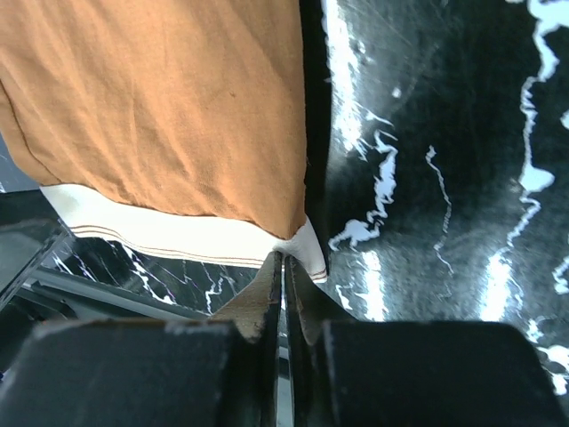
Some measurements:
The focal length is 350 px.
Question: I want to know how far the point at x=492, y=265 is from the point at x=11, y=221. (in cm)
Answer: 21.7

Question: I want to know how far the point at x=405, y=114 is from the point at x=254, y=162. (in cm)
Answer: 4.7

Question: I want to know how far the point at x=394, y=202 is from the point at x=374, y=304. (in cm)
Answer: 5.3

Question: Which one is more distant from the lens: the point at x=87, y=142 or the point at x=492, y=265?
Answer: point at x=87, y=142

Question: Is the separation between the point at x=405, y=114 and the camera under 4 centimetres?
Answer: No.

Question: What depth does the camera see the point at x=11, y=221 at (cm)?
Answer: 17.5

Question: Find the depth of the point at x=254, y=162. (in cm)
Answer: 11.2

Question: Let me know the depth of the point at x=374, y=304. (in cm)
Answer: 14.7

